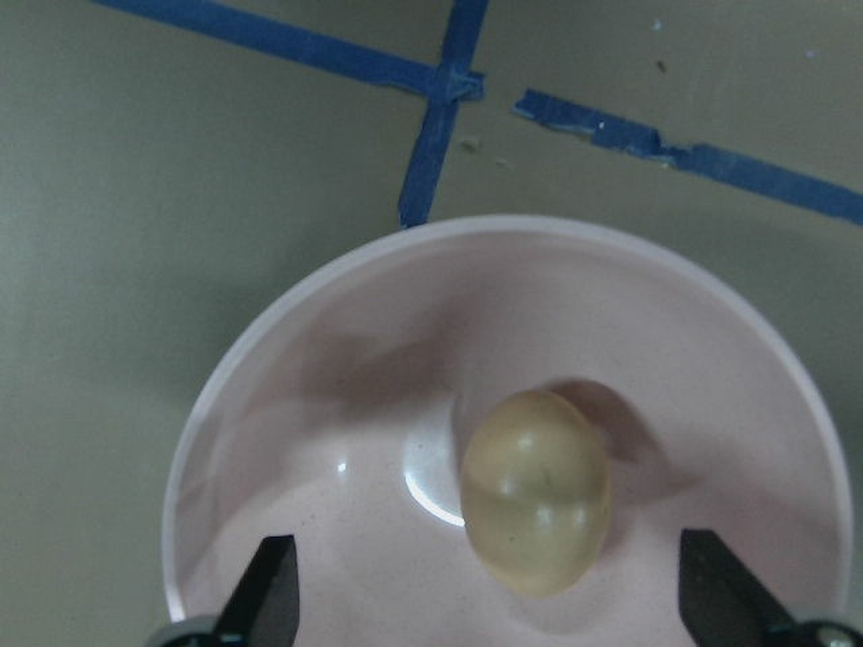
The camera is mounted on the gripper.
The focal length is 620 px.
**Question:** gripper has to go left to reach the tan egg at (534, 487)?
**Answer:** no

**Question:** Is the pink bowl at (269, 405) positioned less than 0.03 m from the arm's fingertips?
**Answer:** no

